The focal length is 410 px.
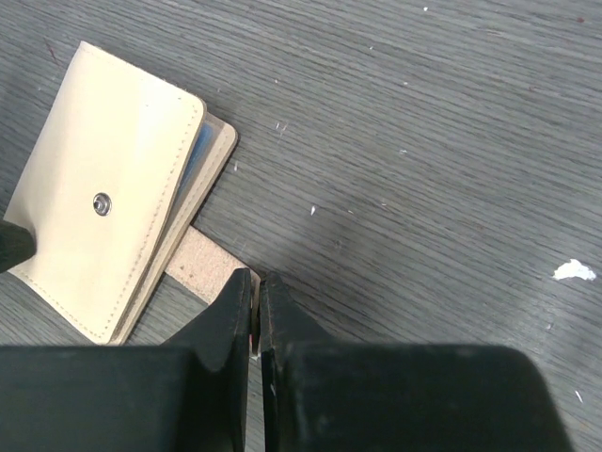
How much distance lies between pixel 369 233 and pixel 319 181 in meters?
0.026

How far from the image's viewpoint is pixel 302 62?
5.97 inches

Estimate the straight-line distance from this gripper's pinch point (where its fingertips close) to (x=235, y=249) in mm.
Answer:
15

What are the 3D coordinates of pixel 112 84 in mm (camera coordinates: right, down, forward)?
(-72, -54, 149)

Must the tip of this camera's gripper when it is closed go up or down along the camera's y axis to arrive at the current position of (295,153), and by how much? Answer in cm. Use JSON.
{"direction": "up", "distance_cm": 4.7}

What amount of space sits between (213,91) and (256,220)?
5.5 centimetres

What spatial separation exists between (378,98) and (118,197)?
0.334 ft

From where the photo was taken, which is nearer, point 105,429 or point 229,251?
point 105,429

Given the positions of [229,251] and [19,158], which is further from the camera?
[19,158]

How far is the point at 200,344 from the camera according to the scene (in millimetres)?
79

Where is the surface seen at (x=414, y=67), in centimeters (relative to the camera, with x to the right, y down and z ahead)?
(3.8, -5.4, 14.3)

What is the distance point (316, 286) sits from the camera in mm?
148

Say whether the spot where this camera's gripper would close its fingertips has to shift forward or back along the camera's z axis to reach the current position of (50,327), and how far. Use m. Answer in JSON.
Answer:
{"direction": "forward", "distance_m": 0.025}

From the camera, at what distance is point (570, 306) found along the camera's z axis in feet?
0.428

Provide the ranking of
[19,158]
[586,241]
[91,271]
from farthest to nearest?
1. [19,158]
2. [91,271]
3. [586,241]

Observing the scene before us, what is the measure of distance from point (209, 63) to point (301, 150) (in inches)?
2.08

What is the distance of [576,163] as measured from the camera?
0.432 feet

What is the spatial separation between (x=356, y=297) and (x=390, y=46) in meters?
0.088

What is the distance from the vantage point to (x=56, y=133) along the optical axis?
15.7cm

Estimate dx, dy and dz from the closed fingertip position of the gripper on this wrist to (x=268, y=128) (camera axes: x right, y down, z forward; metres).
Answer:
(0.005, -0.057, 0.005)

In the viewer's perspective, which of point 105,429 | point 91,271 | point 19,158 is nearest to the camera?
point 105,429

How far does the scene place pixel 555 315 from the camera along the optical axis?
13.1 cm

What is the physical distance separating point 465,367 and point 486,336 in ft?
0.373

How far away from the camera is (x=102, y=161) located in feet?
0.490

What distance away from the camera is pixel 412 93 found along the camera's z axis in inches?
5.62

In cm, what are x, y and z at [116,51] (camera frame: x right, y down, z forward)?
(-8.0, -7.6, 17.0)

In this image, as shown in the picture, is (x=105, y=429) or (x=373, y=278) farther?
(x=373, y=278)
